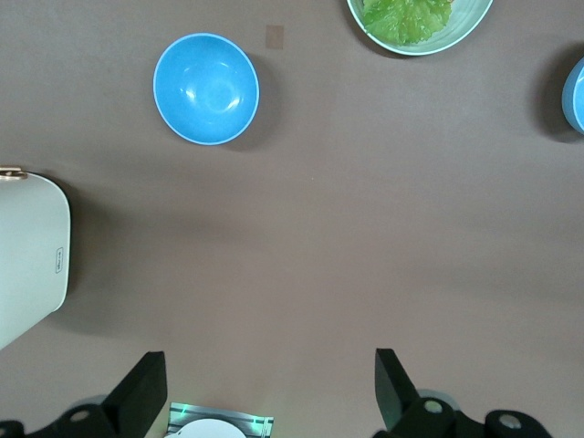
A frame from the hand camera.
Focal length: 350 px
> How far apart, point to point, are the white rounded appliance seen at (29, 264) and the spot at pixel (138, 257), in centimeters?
14.7 cm
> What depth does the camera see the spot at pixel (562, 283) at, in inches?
23.0 in
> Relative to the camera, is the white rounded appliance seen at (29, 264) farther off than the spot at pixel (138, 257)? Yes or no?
no
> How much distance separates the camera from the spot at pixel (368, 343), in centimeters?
61.9 cm
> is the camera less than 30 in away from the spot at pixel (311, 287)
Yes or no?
yes
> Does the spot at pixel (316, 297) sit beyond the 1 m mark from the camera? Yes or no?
no
